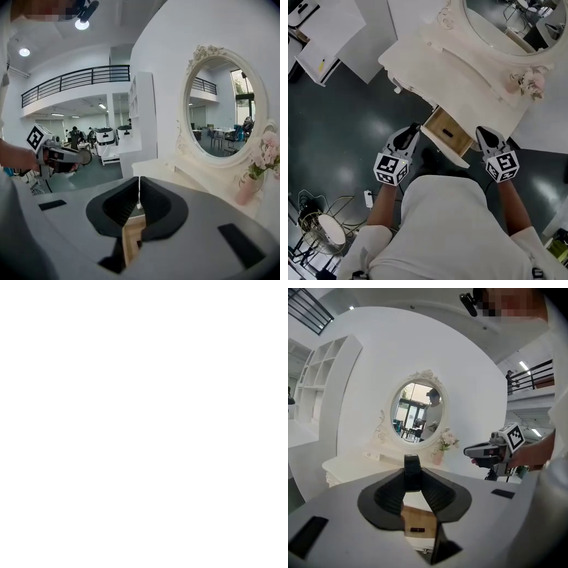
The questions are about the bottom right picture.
is the black makeup stick at <412, 472> nearer to camera compared to the spot at <421, 351> -> Yes
Between the black makeup stick at <412, 472> and the spot at <473, 381>, what's the distance? -> 97.7 centimetres
quick check: the spot at <416, 362> or the spot at <484, 462> closer to cam? -> The spot at <484, 462>
